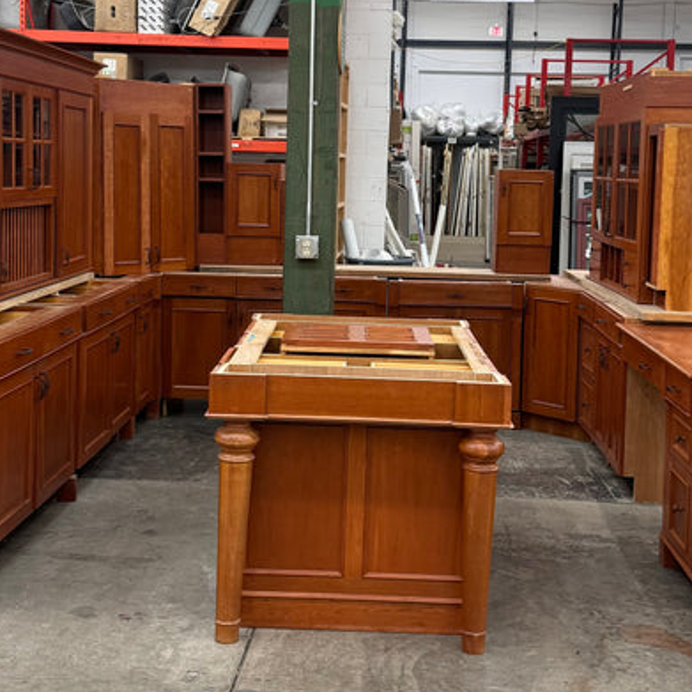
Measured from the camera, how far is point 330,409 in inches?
142

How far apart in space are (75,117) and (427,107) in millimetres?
11263

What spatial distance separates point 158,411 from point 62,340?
211 centimetres

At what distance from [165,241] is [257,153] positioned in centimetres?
150

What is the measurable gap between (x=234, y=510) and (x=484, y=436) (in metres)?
0.88

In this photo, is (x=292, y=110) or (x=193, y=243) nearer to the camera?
(x=292, y=110)

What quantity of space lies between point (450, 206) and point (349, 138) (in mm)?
7352

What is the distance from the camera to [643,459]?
5445 millimetres

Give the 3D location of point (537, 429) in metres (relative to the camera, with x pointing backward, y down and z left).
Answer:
(-6.87, 0.53, -1.24)

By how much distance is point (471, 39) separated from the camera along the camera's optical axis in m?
17.0

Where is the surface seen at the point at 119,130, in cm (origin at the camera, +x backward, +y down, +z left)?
(-630, -132, 138)

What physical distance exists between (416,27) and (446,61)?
76 cm

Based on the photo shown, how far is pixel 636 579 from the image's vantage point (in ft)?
14.5

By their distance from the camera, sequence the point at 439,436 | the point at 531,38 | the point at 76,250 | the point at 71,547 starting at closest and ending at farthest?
the point at 439,436 < the point at 71,547 < the point at 76,250 < the point at 531,38

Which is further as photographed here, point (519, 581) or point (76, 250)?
point (76, 250)

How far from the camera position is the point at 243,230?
23.8ft

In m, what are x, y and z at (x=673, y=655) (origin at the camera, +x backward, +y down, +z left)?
(-3.73, 1.07, -1.14)

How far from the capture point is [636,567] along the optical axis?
4.55 metres

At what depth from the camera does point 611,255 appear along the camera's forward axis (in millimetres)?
6264

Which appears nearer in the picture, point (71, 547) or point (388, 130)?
point (71, 547)

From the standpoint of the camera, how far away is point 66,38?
7733 millimetres

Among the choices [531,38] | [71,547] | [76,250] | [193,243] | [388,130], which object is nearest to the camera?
[71,547]

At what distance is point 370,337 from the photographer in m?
4.11
